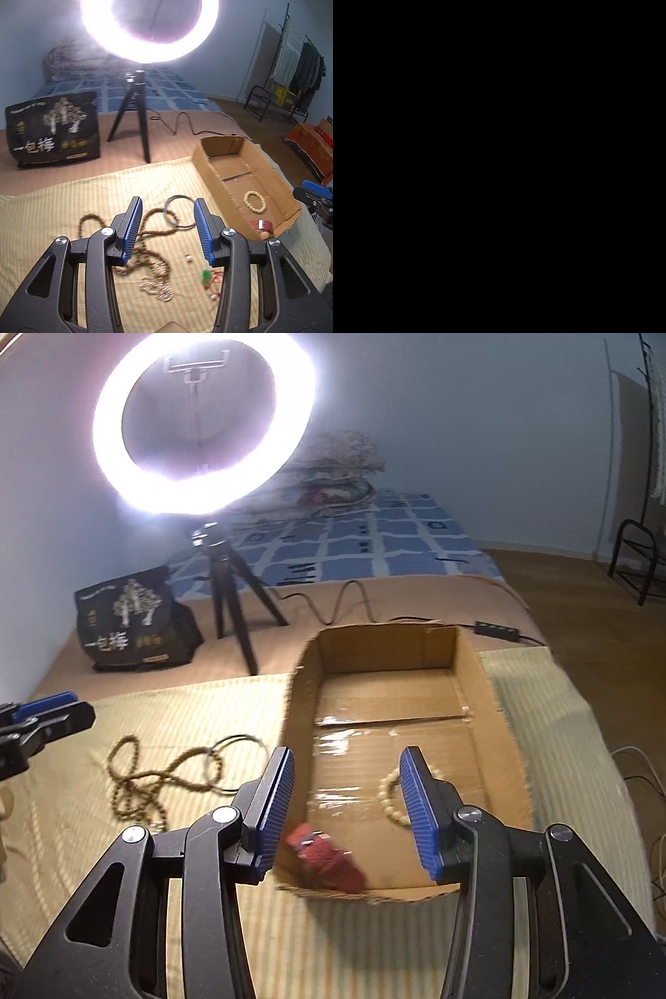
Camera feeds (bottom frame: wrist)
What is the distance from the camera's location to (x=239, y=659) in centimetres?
44.1

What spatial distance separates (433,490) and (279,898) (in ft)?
5.47

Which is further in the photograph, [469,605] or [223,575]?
[469,605]

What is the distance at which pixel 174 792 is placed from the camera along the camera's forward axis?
0.28 m

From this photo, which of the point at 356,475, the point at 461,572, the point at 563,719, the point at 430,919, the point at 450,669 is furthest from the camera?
the point at 356,475

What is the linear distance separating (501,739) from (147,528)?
1.13 m

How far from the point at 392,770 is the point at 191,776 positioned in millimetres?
202

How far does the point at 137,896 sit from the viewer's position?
4.4 centimetres

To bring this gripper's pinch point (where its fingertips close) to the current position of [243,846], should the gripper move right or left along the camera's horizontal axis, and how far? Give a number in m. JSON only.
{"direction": "left", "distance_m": 0.030}

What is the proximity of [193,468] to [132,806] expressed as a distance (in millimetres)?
379

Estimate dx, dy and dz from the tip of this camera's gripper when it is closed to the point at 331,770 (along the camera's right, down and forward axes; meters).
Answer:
(-0.008, 0.056, 0.148)

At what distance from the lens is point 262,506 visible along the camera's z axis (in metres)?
1.03

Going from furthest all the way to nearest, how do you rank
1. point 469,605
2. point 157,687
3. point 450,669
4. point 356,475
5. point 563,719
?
point 356,475
point 469,605
point 157,687
point 450,669
point 563,719

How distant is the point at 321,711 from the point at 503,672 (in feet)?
0.72

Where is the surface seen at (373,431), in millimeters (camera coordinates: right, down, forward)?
(174, -1115, 1188)

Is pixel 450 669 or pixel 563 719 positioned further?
pixel 450 669

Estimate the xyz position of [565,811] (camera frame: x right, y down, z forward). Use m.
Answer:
(0.208, 0.130, 0.205)

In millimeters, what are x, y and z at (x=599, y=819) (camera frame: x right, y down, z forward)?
(246, 142, 186)

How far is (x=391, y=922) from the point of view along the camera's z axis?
17.0cm

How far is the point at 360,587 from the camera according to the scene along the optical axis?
1.803ft

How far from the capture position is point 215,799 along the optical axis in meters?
0.27

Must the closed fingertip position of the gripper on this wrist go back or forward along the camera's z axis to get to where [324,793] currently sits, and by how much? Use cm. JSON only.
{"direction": "forward", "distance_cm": 13.1}

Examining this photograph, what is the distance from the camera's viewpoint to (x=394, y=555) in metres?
0.69

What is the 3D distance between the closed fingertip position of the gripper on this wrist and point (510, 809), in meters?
0.15

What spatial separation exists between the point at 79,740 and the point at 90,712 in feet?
0.93

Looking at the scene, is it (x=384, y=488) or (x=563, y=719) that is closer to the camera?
(x=563, y=719)

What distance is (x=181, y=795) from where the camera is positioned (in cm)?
27.3
